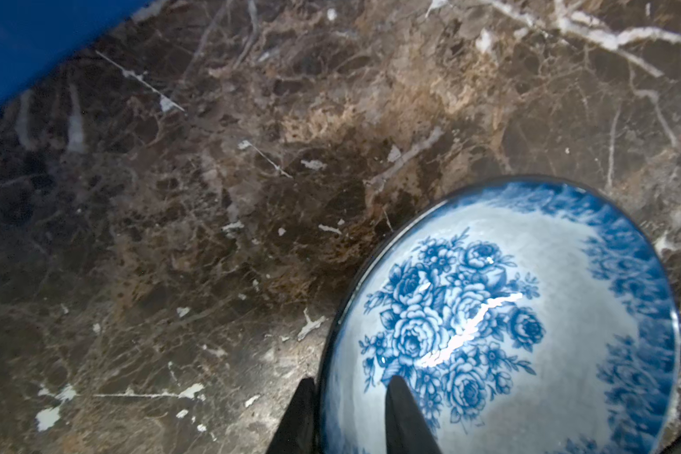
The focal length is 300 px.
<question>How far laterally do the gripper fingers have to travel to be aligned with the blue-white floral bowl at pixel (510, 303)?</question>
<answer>Right: 7.1 centimeters.</answer>
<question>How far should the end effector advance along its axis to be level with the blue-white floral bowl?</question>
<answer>3.9 centimeters.</answer>
